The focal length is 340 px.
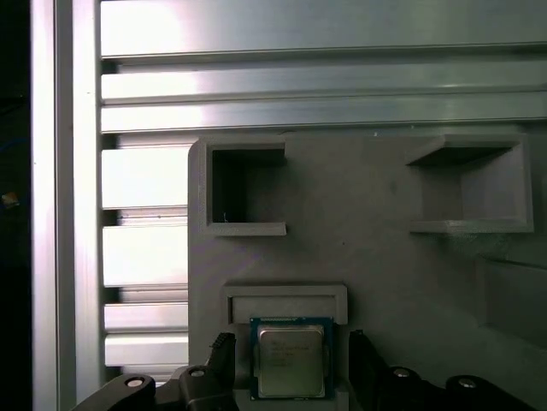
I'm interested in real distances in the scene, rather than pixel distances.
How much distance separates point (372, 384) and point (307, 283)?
0.058m

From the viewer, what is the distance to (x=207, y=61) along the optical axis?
0.178m

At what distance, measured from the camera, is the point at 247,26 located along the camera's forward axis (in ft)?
0.581

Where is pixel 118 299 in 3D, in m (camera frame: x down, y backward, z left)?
(0.047, -0.176, 0.081)

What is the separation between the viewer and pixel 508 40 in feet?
0.577

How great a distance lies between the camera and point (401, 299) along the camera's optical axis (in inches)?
6.47

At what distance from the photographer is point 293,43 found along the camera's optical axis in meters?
0.177

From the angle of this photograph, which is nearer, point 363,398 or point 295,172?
point 363,398

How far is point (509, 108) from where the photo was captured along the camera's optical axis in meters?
0.175

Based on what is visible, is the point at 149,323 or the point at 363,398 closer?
the point at 363,398

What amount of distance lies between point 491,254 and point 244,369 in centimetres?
13.2

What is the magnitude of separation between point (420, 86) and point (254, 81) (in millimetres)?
87

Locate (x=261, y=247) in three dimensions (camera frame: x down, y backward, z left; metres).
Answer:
(0.019, -0.166, 0.006)

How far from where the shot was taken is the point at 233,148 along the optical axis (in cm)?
13.3

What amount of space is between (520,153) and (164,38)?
0.174 m

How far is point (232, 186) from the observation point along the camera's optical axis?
0.163 m

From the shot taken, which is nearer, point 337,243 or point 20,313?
point 337,243

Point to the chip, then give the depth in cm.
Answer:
(291, 360), 15.0 cm
